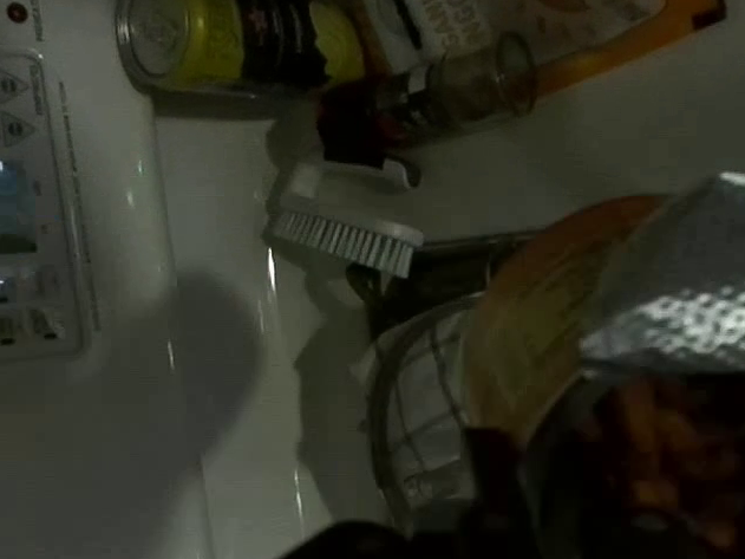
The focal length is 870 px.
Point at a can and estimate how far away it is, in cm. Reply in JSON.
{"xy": [217, 36], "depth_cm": 42.8}
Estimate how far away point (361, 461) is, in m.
0.580
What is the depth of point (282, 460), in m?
0.612
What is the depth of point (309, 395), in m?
0.602
